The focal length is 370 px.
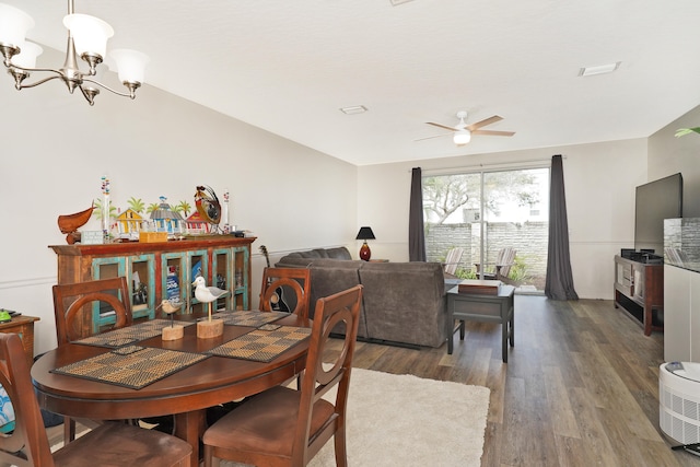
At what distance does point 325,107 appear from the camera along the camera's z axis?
13.6ft

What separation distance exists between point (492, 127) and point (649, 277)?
8.36ft

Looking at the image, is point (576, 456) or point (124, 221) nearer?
point (576, 456)

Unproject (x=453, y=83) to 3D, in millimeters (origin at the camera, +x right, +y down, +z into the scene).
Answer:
(970, -1407, 3461)

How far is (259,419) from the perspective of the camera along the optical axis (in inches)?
56.6

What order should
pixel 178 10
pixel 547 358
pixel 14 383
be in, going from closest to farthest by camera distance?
pixel 14 383
pixel 178 10
pixel 547 358

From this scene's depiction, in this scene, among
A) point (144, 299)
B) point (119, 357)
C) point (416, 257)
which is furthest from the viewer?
point (416, 257)

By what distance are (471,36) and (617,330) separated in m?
3.69

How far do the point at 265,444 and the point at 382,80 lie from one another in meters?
3.05

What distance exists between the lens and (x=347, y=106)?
412 cm

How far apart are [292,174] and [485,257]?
3862 mm

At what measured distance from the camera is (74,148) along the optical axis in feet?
9.53

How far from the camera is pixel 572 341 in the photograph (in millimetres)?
3836

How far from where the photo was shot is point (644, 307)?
13.3 ft

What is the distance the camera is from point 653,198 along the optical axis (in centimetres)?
486

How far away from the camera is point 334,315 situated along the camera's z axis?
1.38 meters

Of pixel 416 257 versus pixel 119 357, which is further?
pixel 416 257

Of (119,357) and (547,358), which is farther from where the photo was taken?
(547,358)

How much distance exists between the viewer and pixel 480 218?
271 inches

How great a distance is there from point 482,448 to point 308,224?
14.7ft

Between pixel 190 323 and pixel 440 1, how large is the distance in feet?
7.67

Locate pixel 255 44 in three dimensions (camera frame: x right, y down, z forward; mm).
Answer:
(-696, -1393, 2713)

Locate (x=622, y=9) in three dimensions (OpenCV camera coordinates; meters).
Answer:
(1.70, -1.40, 2.30)
